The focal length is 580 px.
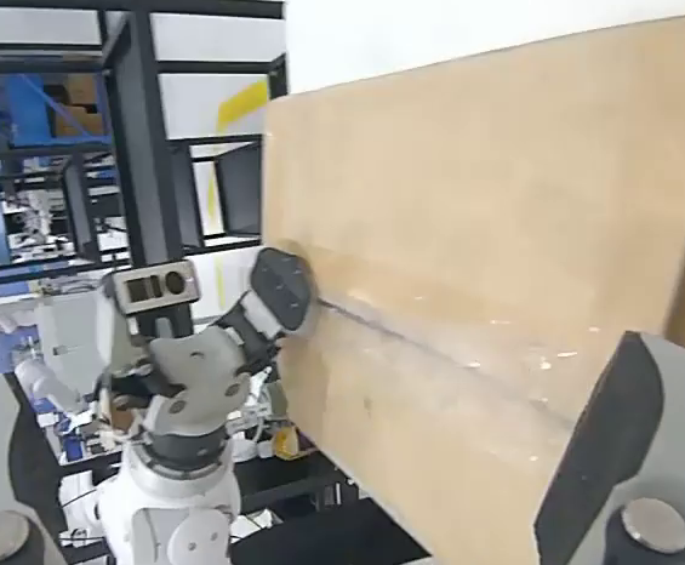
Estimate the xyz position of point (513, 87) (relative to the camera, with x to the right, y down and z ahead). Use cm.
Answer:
(6.0, -6.7, 21.0)

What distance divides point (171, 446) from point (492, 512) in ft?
0.732

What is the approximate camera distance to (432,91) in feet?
0.824

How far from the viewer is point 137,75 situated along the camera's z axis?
32.36 inches

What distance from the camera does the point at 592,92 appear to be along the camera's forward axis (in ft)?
0.593

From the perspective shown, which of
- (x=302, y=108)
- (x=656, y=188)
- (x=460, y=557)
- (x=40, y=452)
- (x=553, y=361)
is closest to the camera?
(x=40, y=452)

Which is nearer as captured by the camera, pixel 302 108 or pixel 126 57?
pixel 302 108

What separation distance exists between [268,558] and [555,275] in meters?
0.870

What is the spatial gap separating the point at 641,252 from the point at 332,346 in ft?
0.745

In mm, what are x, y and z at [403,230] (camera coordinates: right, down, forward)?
(27, -22, 279)

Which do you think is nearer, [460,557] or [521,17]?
[460,557]

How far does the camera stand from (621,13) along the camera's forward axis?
0.340m

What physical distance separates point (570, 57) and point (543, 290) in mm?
77

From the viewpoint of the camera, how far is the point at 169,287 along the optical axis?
1.417ft

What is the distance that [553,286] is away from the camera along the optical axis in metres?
0.202

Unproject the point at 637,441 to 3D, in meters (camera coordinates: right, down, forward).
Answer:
(0.042, 0.023, 0.083)

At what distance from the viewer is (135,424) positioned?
368mm

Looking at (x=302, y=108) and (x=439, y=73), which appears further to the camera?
(x=302, y=108)

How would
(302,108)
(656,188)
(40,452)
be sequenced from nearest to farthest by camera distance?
(40,452) < (656,188) < (302,108)

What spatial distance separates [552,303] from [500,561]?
0.417 ft

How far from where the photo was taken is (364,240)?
312 mm

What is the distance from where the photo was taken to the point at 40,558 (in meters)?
0.076

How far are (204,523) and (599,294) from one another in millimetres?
359
